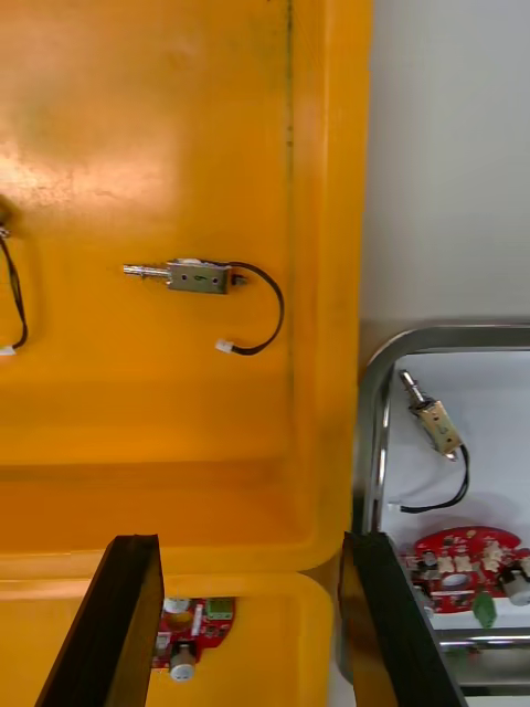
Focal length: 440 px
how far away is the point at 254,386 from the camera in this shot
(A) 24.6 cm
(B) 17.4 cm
(A) 24.6 cm

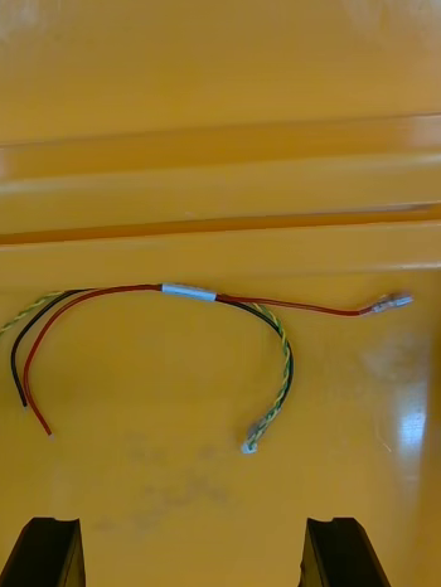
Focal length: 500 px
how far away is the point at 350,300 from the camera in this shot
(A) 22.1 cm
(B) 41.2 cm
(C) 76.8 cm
(A) 22.1 cm

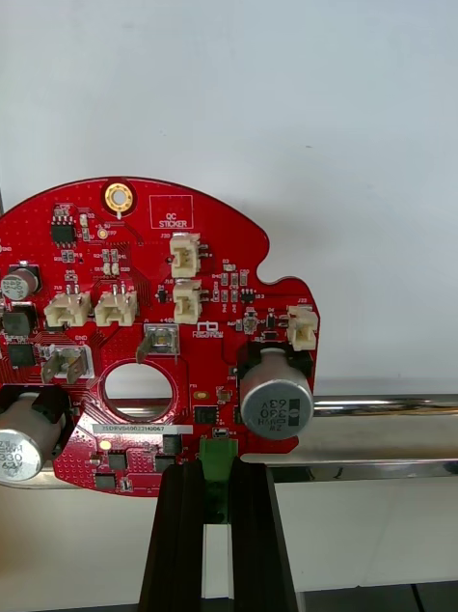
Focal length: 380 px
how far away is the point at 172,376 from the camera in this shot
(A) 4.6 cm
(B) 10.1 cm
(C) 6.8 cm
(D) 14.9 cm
(B) 10.1 cm

